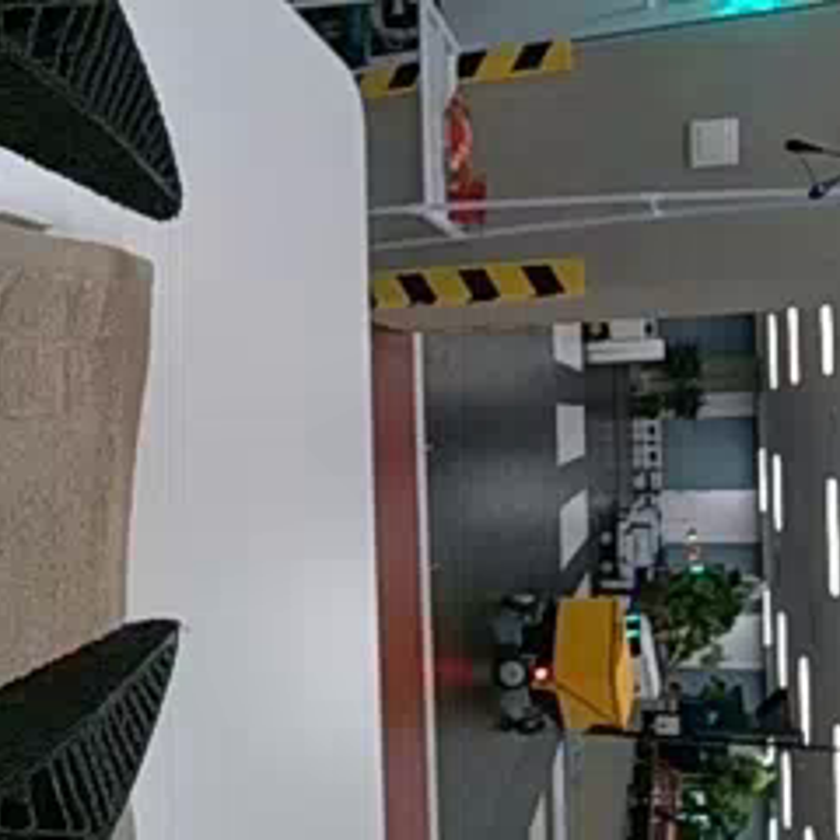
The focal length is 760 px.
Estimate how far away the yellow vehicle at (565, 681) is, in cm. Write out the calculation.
Real span: about 71.4 cm
Endpoints: (562, 598), (567, 728)
Apparent span = sqrt((567 - 562)^2 + (728 - 598)^2) = 130 px
Depth = focal length * real span / apparent span = 760 * 71.4 / 130 = 417.4 cm
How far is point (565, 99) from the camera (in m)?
2.118
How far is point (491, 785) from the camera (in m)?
4.298
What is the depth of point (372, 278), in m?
2.253
